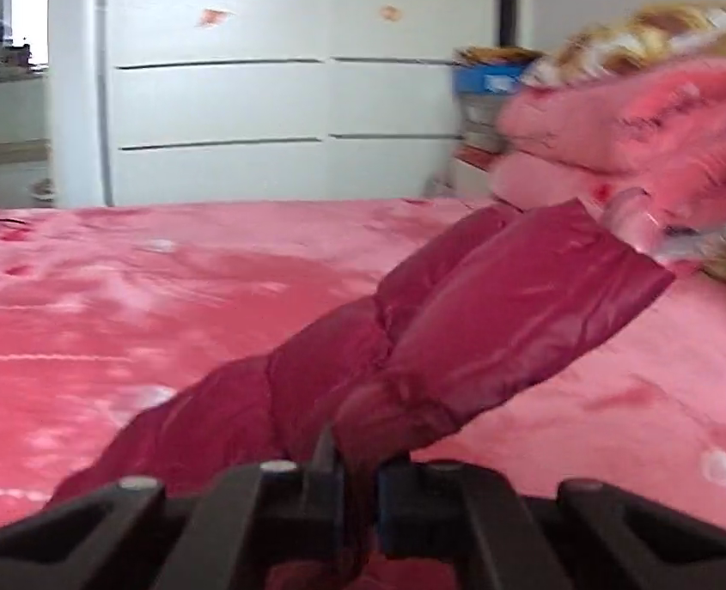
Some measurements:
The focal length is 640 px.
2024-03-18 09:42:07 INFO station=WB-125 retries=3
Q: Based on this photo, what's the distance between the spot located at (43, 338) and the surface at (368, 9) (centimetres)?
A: Somewhere around 175.0 cm.
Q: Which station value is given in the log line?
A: The station value in the log line is WB-125.
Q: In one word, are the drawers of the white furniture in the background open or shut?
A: Shut
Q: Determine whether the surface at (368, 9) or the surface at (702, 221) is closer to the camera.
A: The surface at (702, 221) is in front.
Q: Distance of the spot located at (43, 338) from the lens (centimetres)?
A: About 67.1 cm from the camera.
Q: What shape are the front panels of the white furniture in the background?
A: Rectangular
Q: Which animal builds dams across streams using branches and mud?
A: The beaver
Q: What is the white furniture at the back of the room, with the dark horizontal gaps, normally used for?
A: It is normally used for storing things such as clothes.
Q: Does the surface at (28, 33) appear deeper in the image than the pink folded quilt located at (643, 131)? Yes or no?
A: Yes.
